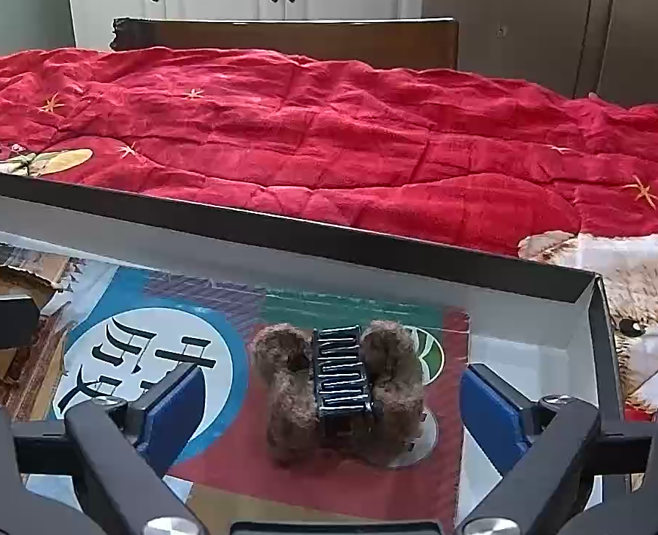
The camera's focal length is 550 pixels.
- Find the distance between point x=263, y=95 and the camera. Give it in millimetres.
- It's 422 millimetres away.
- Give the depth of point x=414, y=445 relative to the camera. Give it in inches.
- It's about 6.9 inches away.
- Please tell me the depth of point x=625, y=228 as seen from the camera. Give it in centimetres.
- I'd estimate 28.2 centimetres.
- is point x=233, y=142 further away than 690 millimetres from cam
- No.
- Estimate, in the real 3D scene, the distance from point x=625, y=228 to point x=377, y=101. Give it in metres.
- It comes to 0.212 metres.
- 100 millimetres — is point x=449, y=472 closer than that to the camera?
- No.
